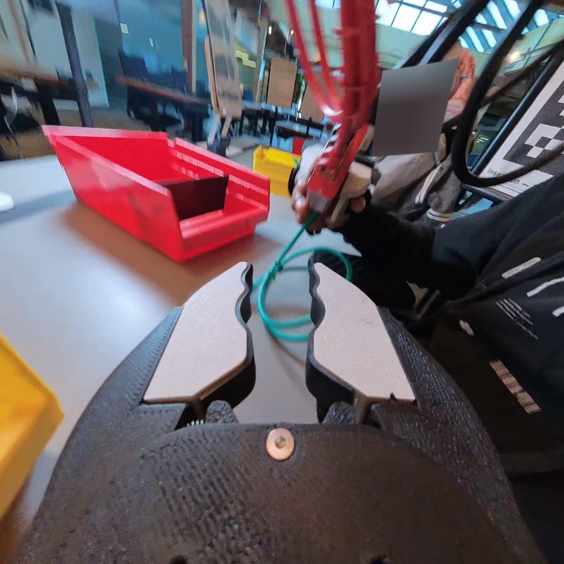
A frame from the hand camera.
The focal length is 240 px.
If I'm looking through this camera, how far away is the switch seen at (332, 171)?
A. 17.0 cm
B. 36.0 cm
A.
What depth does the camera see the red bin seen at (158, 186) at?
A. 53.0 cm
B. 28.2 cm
B.
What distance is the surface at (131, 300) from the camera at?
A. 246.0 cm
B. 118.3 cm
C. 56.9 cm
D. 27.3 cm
D.
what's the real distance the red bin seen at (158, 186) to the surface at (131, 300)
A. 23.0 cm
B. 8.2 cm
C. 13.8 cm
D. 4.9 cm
C.
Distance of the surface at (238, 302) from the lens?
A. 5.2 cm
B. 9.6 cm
B.
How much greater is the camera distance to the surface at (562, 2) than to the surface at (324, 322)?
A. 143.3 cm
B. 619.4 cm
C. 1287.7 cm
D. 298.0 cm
D.
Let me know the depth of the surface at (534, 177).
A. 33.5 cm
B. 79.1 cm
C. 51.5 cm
C.
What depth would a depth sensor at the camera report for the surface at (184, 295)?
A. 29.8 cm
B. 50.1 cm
A.
